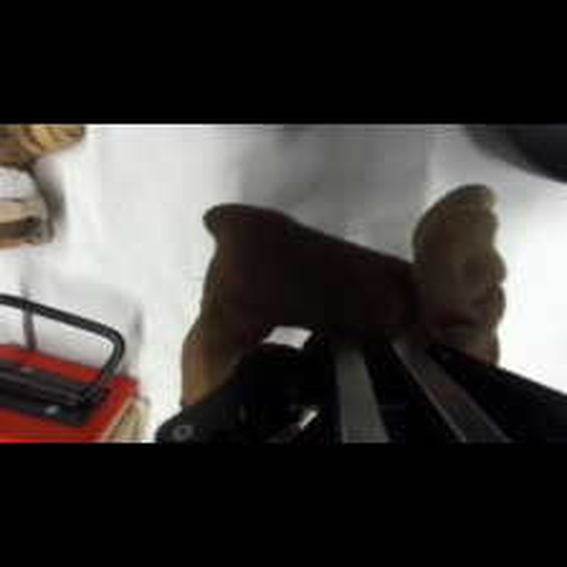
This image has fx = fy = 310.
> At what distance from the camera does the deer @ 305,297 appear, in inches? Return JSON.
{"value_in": 5.2}
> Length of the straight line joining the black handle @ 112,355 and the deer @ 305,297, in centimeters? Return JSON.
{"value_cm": 17.4}
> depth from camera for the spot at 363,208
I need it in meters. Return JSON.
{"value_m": 0.246}
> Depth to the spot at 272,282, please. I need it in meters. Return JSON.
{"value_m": 0.131}
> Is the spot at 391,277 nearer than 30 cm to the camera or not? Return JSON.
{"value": true}
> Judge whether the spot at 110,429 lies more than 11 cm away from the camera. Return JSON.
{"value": true}
